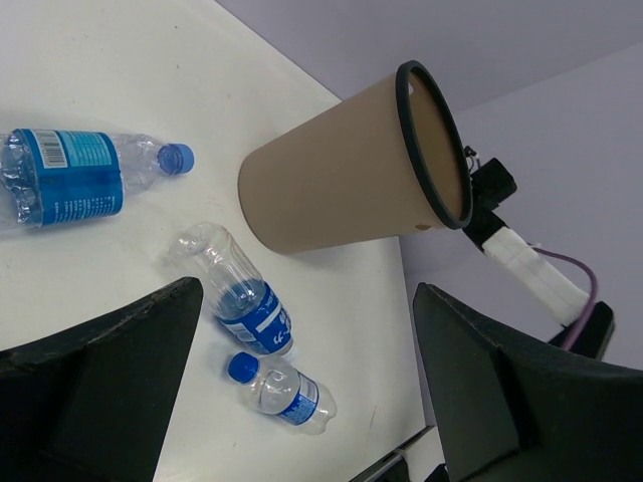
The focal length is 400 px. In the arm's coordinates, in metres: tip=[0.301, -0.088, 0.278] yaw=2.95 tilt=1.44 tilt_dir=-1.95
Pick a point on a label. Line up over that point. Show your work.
Label: at (78, 185)
Where the gripper would land: (21, 355)
Offset right in the image ≈ -0.017 m, ignoring height (the point only appears right of the landing spot because of the viewpoint)
Offset up in the image ≈ 0.120 m
Image right, in the arm's axes = (cos(yaw), sin(yaw)) = (cos(2.95), sin(2.95)) = (-0.982, 0.190)
Image up, in the arm's axes = (-sin(yaw), cos(yaw)) = (-0.190, -0.982)
Move = offset right × image right + offset up × image up = -0.017 × (-0.982, 0.190) + 0.120 × (-0.190, -0.982) = (-0.006, -0.121) m
Target = tip + move = (0.301, -0.088) + (-0.006, -0.121) = (0.295, -0.209) m
Distance to move = √((-0.006)² + (-0.121)²) = 0.121 m
Lined up before moving (within 0.02 m)? 0.121 ≥ 0.02, so no
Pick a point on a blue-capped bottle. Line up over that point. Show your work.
Blue-capped bottle: at (61, 176)
Where the gripper would land: (21, 355)
Offset right in the image ≈ -0.031 m, ignoring height (the point only appears right of the landing spot because of the viewpoint)
Offset up in the image ≈ 0.119 m
Image right, in the arm's axes = (cos(yaw), sin(yaw)) = (cos(2.95), sin(2.95)) = (-0.982, 0.190)
Image up, in the arm's axes = (-sin(yaw), cos(yaw)) = (-0.190, -0.982)
Move = offset right × image right + offset up × image up = -0.031 × (-0.982, 0.190) + 0.119 × (-0.190, -0.982) = (0.008, -0.123) m
Target = tip + move = (0.301, -0.088) + (0.008, -0.123) = (0.309, -0.211) m
Distance to move = √(0.008² + (-0.123)²) = 0.123 m
Lined up before moving (within 0.02 m)? 0.123 ≥ 0.02, so no
